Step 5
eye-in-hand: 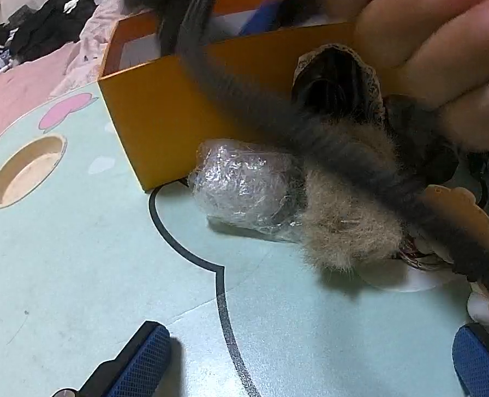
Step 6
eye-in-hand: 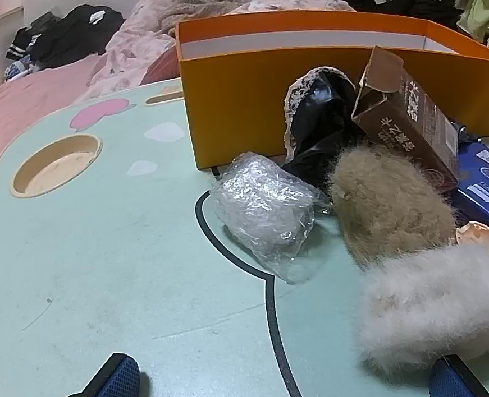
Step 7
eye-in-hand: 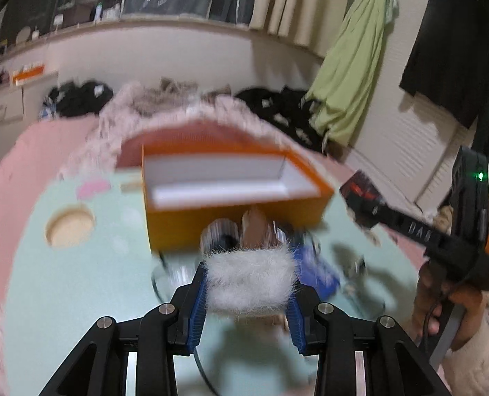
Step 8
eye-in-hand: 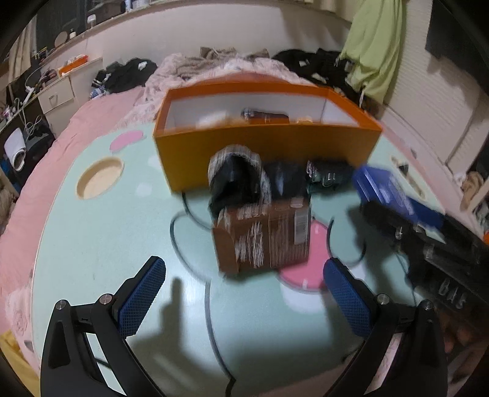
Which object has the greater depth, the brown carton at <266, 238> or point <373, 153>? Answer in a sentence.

Comparing how far the brown carton at <266, 238> and point <373, 153> are from the camera, the farther is point <373, 153>.

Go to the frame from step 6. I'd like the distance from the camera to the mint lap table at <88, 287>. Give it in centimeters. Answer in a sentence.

The mint lap table at <88, 287> is at a depth of 14.0 cm.

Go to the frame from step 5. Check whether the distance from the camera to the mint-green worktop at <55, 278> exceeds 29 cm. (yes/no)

no

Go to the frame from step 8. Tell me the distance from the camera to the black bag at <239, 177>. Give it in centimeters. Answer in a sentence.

The black bag at <239, 177> lies at roughly 10.8 cm from the camera.

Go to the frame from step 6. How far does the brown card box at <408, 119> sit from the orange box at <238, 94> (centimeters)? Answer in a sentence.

The direct distance between the orange box at <238, 94> and the brown card box at <408, 119> works out to 8.7 cm.

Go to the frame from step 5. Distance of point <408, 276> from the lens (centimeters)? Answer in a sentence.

The distance from the camera to point <408, 276> comes out to 11.9 cm.

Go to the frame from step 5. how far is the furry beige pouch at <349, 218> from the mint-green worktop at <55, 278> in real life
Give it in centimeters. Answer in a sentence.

Between the mint-green worktop at <55, 278> and the furry beige pouch at <349, 218>, the distance is 13.8 cm.

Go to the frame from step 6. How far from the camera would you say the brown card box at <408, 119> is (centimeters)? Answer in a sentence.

Measured from the camera, the brown card box at <408, 119> is 11.9 cm away.

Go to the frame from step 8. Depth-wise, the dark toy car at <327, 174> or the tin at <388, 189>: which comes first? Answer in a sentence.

The nearer to the camera, of the dark toy car at <327, 174> and the tin at <388, 189>, is the tin.

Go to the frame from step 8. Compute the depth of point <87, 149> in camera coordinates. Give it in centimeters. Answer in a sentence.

The depth of point <87, 149> is 22.3 cm.

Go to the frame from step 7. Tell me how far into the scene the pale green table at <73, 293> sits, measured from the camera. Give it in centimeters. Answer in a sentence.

The depth of the pale green table at <73, 293> is 13.7 cm.

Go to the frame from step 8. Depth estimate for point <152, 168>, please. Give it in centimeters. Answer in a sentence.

Measured from the camera, point <152, 168> is 19.3 cm away.

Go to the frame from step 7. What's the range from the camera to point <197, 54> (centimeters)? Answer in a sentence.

Point <197, 54> appears at a camera distance of 106.3 cm.

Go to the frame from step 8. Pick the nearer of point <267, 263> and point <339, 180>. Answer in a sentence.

Checking point <267, 263> against point <339, 180>, the one with less depth is point <267, 263>.

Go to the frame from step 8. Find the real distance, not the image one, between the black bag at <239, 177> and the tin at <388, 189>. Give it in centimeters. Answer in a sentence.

The actual distance between the black bag at <239, 177> and the tin at <388, 189> is close to 12.1 cm.

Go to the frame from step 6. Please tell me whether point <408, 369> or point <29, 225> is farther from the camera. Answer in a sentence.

As for point <408, 369> and point <29, 225>, the farther away is point <29, 225>.

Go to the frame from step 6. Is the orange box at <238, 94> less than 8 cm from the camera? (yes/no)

no

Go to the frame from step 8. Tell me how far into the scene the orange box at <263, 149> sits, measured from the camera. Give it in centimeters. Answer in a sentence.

Looking through the camera, the orange box at <263, 149> is about 14.9 cm away.

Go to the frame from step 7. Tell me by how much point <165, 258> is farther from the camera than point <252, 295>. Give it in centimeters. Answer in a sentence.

The front-to-back separation from point <252, 295> back to point <165, 258> is 11.2 cm.

